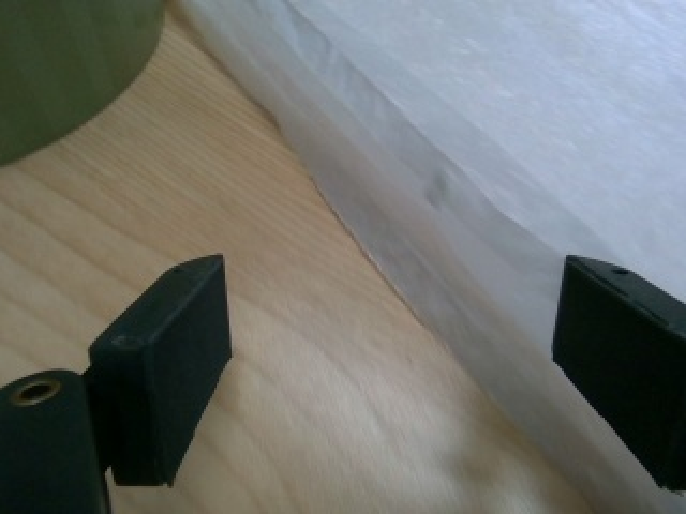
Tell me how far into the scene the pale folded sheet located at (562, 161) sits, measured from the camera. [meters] 0.157
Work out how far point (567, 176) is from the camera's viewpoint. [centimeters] 15.4
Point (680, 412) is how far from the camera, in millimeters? 66
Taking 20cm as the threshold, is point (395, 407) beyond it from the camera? No.
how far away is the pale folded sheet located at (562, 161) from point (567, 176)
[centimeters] 0.7
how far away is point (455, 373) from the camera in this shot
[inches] 4.6
